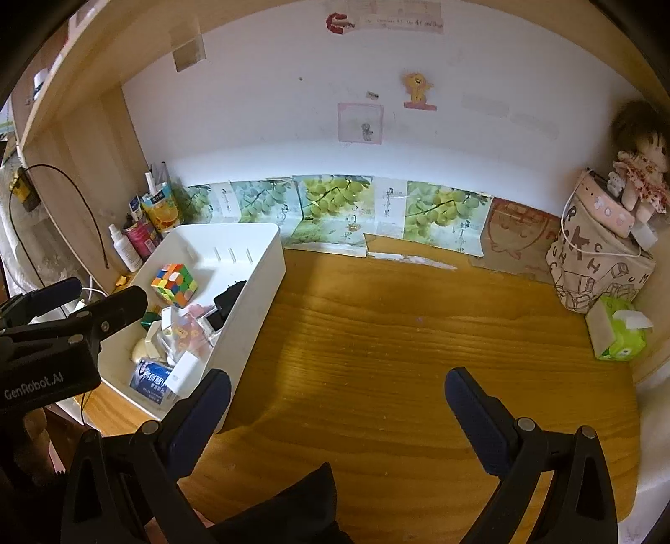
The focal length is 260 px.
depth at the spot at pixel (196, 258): 45.9 cm
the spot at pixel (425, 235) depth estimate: 45.4 cm
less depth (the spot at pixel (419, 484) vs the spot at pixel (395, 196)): the spot at pixel (419, 484)
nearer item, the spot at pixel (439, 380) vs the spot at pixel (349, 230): the spot at pixel (439, 380)
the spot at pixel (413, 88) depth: 27.0 cm
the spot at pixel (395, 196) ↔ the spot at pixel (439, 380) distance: 31.2 cm
